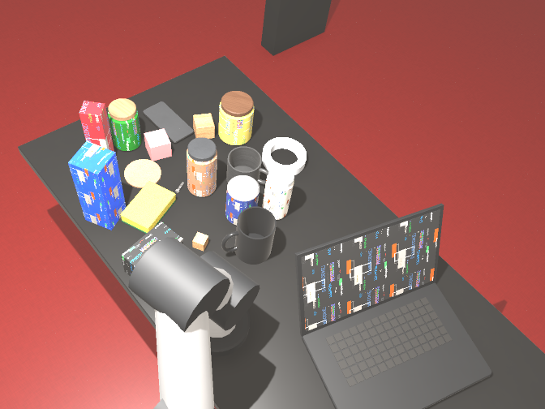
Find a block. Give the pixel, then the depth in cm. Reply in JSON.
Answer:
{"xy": [203, 126], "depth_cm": 142.7}

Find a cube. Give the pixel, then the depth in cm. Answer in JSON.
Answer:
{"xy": [157, 144], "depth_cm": 137.0}

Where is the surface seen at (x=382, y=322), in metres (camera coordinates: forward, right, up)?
(1.200, 0.242, -0.260)

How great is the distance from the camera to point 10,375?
176.9cm

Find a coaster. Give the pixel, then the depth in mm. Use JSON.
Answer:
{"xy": [142, 173], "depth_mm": 1375}

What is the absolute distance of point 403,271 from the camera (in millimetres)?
1205

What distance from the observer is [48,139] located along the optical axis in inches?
55.44

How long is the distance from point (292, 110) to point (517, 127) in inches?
44.69

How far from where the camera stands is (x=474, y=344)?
119.4cm

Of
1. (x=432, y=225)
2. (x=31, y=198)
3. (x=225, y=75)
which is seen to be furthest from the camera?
(x=31, y=198)

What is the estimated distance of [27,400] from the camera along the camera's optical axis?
1731 mm

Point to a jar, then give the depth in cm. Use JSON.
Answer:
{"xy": [236, 118], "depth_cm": 137.7}

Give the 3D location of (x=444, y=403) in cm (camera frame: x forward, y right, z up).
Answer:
(112.3, 35.8, -41.4)

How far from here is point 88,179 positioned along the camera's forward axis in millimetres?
1139

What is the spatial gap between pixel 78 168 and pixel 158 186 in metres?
0.238

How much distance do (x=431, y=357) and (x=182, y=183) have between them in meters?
0.707

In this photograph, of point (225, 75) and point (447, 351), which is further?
point (225, 75)

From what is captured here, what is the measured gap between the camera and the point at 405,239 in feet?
3.806

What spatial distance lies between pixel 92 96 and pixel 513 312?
6.516 ft

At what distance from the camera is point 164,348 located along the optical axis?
0.811 m

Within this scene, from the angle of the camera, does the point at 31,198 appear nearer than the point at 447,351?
No
